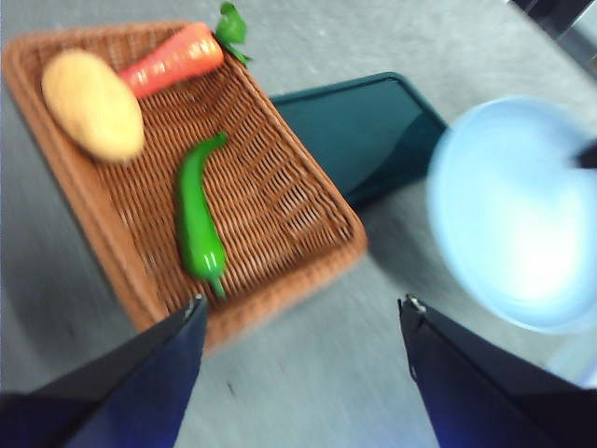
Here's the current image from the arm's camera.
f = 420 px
* **finger alignment to the potato at column 91, row 104:** 161mm left; 45mm up.
* **end effector lateral offset to the woven wicker basket at column 299, row 201:** 5mm left.
* **gripper advance to level with the woven wicker basket at column 299, row 201:** 256mm.
